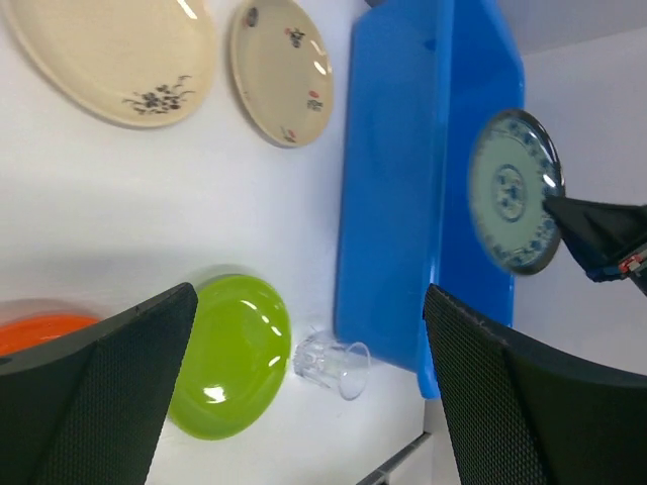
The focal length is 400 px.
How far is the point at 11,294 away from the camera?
0.244 metres

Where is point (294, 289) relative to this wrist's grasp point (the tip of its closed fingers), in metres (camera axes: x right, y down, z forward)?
(-0.027, 0.033, 0.305)

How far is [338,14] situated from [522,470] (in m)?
0.541

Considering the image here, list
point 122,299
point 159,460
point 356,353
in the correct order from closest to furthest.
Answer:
point 122,299, point 159,460, point 356,353

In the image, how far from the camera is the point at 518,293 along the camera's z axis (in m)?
0.714

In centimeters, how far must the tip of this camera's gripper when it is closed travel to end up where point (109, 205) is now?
21.0

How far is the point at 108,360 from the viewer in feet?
0.290

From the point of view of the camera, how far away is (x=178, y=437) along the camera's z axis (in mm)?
341

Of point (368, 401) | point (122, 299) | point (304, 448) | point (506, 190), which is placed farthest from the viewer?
point (368, 401)

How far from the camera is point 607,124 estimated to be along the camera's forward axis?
64.0 centimetres

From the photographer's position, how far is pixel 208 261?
360 millimetres

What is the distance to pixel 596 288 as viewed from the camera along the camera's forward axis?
2.111 feet

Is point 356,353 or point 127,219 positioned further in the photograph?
point 356,353

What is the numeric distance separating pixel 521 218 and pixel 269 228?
0.251 meters

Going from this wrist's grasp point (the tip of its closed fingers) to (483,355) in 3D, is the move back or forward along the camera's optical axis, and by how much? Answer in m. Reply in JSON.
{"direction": "back", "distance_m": 0.058}

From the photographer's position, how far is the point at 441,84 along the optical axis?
41.2 centimetres

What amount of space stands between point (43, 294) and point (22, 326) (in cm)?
2.5

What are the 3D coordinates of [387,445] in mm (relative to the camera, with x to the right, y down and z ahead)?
(107, 331, 656)

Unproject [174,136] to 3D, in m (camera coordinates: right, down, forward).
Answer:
(-0.123, -0.090, 0.327)

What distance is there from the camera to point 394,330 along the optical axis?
0.437m

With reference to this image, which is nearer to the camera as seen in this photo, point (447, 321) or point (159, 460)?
point (447, 321)

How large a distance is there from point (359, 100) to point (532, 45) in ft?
1.329

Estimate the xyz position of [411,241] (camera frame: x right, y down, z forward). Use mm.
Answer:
(95, -5, 427)

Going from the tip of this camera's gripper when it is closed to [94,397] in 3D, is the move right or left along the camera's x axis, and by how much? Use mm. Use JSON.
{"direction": "left", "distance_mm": 42}

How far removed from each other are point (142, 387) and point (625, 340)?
29.31 inches

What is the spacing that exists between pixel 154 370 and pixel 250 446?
34.5 cm
